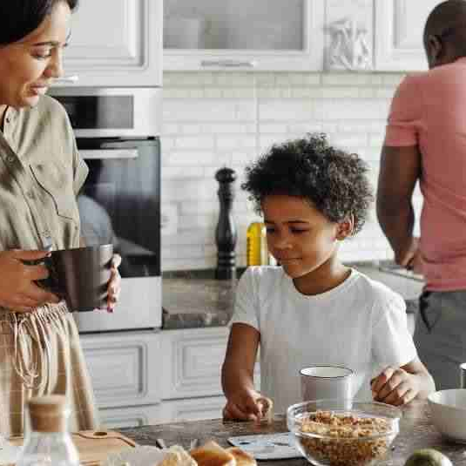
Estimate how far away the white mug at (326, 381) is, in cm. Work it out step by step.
Endpoints: (300, 383), (354, 382)
Real size ~ 7.4 cm
Size in pixels = sqrt((354 - 300)**2 + (383 - 382)**2) = 54 px
Focal length ~ 1430 px
Distance = focal length * real size / size in pixels = 1430 * 7.4 / 54 = 196.0 cm
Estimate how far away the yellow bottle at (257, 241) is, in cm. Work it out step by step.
Endpoints: (256, 222), (258, 265)
Real size ~ 11.9 cm
Size in pixels = sqrt((258 - 256)**2 + (265 - 222)**2) = 43 px
Distance = focal length * real size / size in pixels = 1430 * 11.9 / 43 = 395.7 cm
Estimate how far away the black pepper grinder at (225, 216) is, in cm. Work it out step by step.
Endpoints: (225, 167), (225, 280)
Real size ~ 30.9 cm
Size in pixels = 280 - 167 = 113 px
Distance = focal length * real size / size in pixels = 1430 * 30.9 / 113 = 391.0 cm
